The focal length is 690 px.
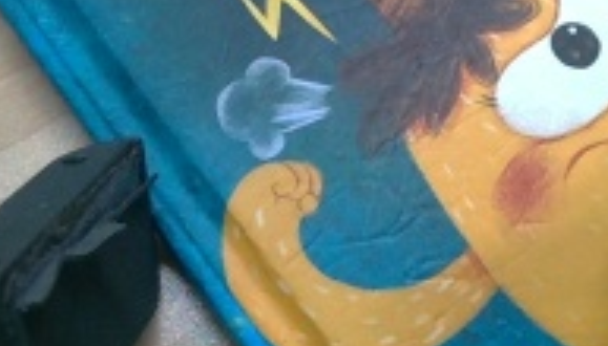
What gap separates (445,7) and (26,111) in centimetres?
6.9

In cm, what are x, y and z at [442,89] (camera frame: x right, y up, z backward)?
(2.2, 1.3, -10.5)

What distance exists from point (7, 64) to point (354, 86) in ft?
0.185

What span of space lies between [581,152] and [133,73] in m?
0.068

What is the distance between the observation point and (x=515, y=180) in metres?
0.100

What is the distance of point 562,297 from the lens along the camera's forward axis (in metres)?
0.094

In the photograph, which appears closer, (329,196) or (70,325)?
(70,325)

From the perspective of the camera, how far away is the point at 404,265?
0.308 ft

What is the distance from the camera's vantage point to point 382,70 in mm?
105

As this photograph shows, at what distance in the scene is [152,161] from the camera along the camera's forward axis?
99 mm

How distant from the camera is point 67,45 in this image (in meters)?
0.106

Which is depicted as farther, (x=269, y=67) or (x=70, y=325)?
(x=269, y=67)

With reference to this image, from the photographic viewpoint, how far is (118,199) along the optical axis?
8.5 cm

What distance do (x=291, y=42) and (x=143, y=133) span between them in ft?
0.086

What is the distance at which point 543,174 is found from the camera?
0.330ft

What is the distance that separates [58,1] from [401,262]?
2.56 inches

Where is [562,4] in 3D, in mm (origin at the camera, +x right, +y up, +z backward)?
(45, 29, -115)

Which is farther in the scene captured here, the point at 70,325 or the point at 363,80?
the point at 363,80

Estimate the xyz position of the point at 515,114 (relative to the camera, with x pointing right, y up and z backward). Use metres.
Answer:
(0.033, 0.009, -0.104)

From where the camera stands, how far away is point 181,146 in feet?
0.325
